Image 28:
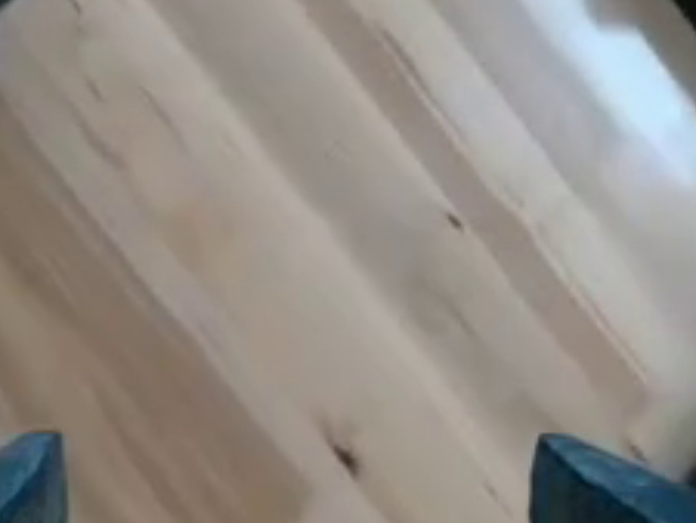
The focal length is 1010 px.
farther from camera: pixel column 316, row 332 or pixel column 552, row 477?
pixel column 316, row 332
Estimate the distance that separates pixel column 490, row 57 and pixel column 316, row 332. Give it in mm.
124 millimeters
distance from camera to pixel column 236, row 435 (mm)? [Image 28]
291 millimeters
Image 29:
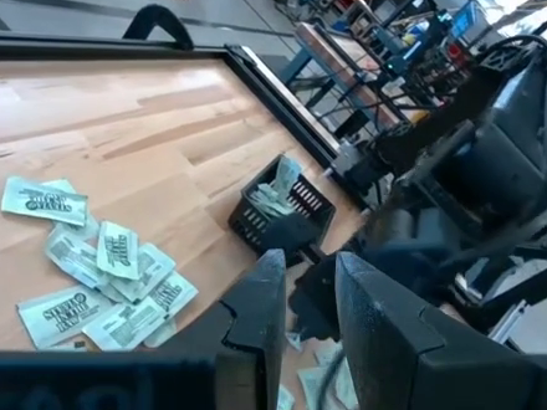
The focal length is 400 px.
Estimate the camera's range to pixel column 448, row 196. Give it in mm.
295 millimeters
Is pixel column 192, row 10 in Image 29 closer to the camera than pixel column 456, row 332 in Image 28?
no
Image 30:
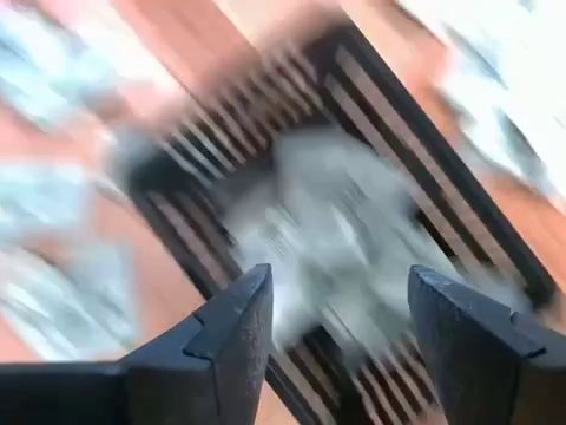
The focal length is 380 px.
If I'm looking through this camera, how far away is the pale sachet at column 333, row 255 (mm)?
202 millimeters
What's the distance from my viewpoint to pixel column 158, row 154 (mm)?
209 millimeters
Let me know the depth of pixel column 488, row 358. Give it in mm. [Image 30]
65 millimeters
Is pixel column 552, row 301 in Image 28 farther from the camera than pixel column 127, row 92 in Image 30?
yes
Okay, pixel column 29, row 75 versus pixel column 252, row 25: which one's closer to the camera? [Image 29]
pixel column 29, row 75
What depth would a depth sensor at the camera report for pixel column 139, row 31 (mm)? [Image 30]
213 millimeters
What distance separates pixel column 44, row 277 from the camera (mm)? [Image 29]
297 millimeters
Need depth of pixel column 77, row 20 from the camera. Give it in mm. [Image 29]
2177 millimeters
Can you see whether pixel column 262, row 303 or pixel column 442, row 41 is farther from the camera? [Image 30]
pixel column 442, row 41
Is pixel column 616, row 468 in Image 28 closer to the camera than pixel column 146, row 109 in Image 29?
yes
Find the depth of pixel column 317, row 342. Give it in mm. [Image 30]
200 millimeters
